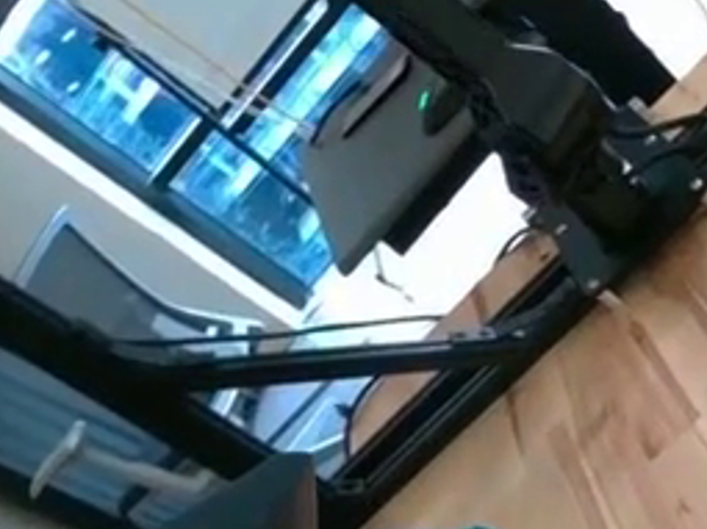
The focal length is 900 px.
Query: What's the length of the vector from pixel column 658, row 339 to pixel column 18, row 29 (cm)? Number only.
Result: 328.6
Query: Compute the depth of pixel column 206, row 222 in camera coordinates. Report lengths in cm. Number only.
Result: 374.4
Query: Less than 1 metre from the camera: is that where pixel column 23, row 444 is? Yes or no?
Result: no
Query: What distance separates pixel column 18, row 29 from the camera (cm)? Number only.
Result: 344.1
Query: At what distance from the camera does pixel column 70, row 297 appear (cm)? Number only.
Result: 236.9
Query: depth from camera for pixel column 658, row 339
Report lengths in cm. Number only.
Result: 61.0
